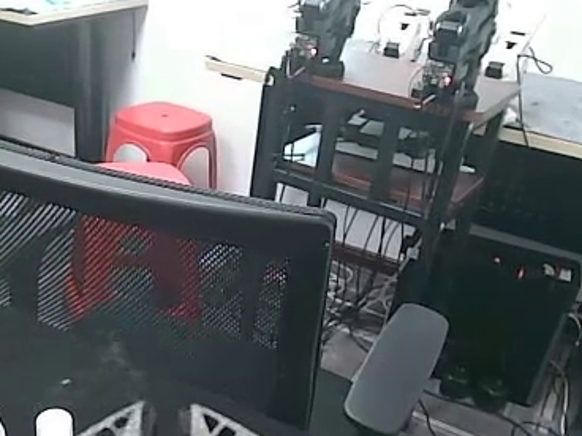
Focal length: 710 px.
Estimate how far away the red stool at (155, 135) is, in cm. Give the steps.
Physical size: about 28.8 cm
Endpoints: (113, 124), (216, 152)
Size in the image = sqrt((216 - 113)^2 + (152 - 124)^2) = 107 px
Distance from the camera = focal length * physical size / size in the image = 710 * 28.8 / 107 = 191.1 cm
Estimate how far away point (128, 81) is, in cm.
211.4
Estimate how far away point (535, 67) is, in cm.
144.7
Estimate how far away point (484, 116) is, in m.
1.055
